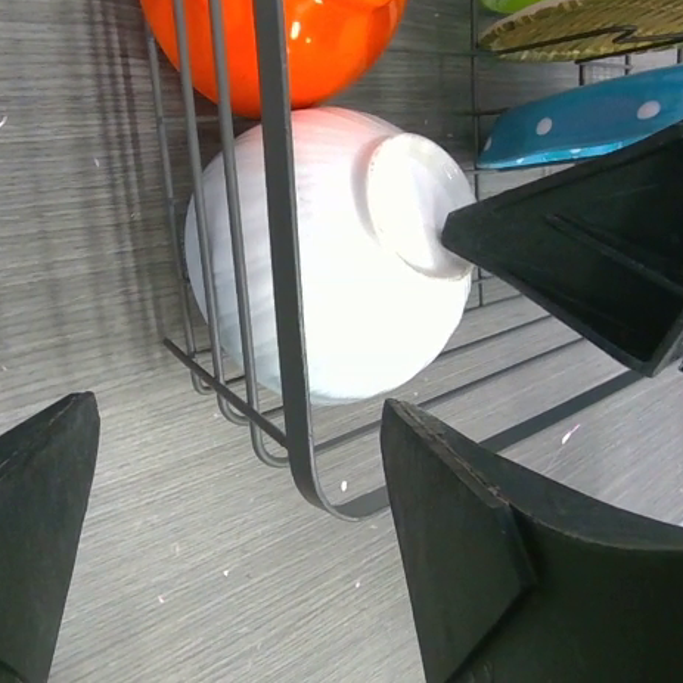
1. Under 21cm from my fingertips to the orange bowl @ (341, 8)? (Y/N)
Y
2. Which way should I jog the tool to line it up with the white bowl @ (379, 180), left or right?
Right
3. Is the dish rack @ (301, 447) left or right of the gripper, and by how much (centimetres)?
Right: 1.8cm
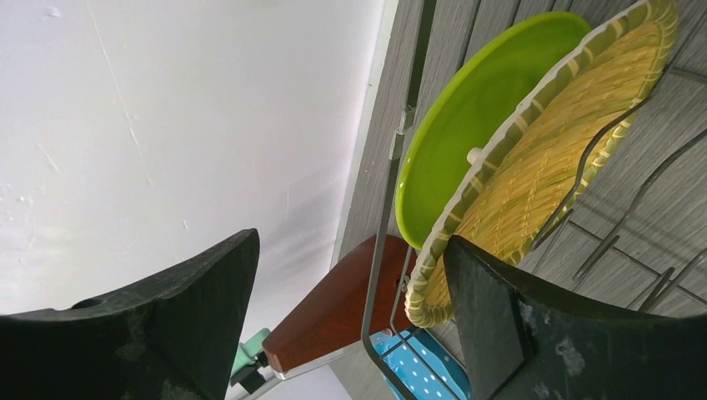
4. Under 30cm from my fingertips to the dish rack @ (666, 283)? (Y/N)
Y
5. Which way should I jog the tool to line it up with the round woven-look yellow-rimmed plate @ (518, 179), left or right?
Right
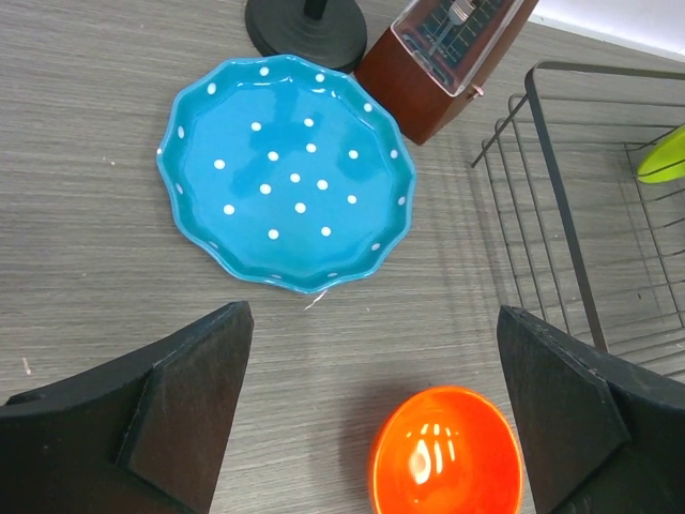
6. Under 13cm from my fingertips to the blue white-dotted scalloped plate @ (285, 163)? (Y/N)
N
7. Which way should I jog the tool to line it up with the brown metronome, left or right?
Right
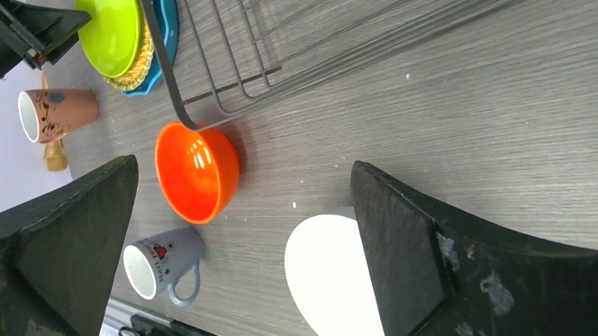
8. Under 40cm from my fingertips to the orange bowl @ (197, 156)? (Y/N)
Y
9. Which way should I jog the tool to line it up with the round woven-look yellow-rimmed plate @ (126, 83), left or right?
Left
